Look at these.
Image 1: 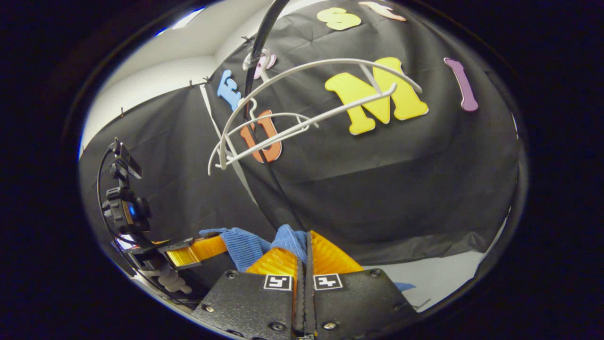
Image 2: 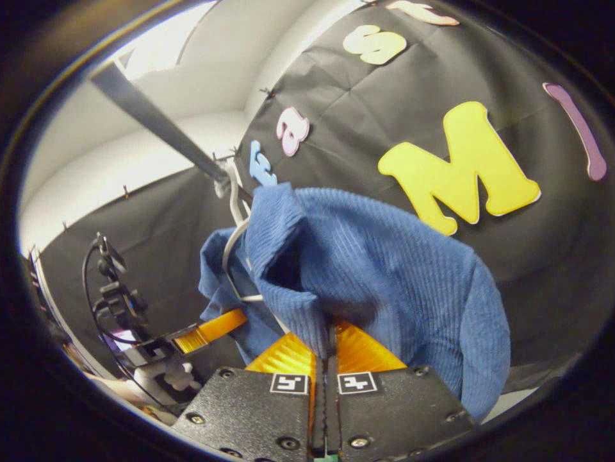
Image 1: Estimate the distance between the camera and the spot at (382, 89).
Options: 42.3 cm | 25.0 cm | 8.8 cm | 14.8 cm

42.3 cm

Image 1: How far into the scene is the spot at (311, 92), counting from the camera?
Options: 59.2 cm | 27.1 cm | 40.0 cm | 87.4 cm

59.2 cm

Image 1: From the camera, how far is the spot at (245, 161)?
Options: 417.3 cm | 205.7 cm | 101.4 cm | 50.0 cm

101.4 cm

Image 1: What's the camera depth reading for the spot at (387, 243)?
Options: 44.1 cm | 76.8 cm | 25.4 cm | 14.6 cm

76.8 cm

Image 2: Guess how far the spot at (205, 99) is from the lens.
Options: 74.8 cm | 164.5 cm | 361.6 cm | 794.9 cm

164.5 cm

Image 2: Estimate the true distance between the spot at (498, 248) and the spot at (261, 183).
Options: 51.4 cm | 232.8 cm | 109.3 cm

109.3 cm

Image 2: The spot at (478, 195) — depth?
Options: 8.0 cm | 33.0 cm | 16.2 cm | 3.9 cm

33.0 cm

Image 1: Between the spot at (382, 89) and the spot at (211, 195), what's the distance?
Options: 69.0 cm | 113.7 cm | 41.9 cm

113.7 cm

